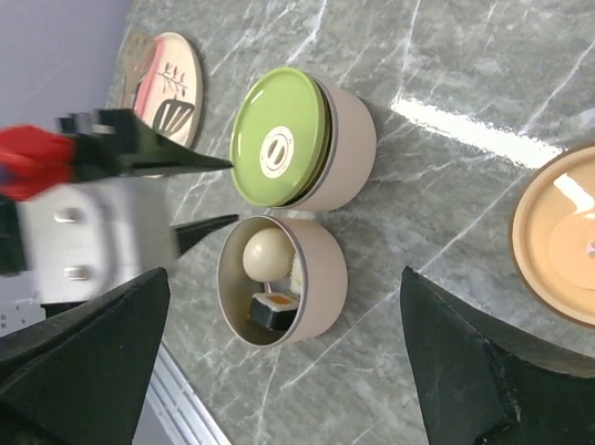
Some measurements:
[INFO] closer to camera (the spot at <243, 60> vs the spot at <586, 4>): The spot at <586, 4>
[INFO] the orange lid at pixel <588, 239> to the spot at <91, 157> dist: 267 mm
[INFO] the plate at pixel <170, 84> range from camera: 616 mm
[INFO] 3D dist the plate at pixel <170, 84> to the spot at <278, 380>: 427 mm
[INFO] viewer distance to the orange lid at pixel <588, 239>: 255 mm
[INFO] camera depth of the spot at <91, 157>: 144 mm
